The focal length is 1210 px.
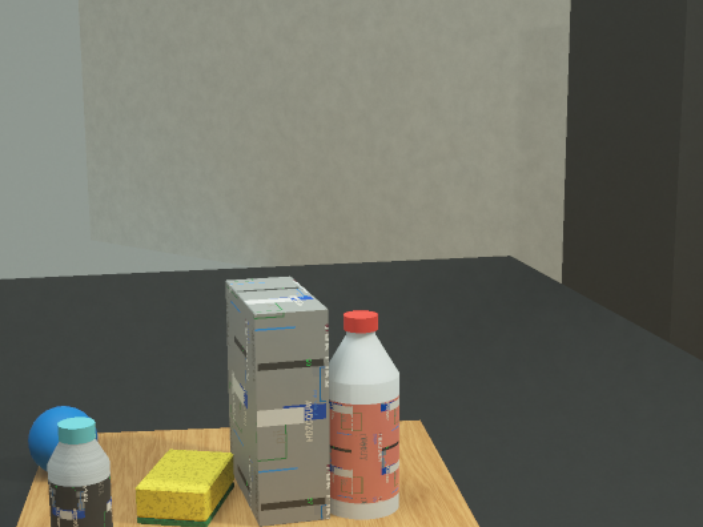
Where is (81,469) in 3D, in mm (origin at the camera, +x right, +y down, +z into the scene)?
(-216, 165, 958)

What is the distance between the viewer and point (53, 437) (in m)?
1.13

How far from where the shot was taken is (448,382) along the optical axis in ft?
4.82

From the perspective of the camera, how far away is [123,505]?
1090 mm

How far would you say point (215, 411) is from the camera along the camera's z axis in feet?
4.45

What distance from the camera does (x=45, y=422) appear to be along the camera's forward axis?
113.9 centimetres

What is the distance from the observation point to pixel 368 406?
3.408 feet

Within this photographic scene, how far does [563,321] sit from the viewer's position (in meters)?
1.77

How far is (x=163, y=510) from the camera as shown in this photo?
104.1 centimetres

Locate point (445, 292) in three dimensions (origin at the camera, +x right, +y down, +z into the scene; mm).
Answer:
(152, 47, 1966)

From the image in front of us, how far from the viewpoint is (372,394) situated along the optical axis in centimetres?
103.7
